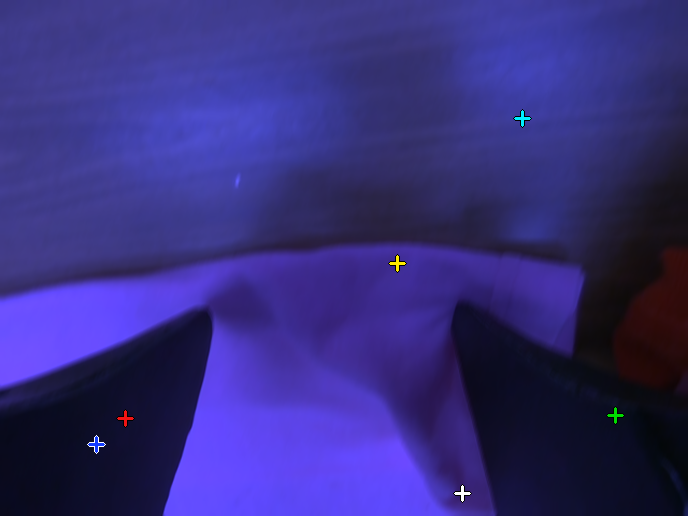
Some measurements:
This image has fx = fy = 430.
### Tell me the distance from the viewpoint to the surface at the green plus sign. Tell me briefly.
6.1 centimetres, roughly.

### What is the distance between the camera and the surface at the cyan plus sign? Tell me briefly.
Estimated at 12.7 centimetres.

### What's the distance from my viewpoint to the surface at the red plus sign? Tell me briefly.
Maybe 9.2 centimetres.

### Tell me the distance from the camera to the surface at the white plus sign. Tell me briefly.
Looks like 16.5 centimetres.

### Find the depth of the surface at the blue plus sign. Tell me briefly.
Roughly 8.2 centimetres from the viewpoint.

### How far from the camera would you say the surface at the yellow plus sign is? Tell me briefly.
14.5 centimetres, roughly.

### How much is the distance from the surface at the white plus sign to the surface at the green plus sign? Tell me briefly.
12.5 centimetres

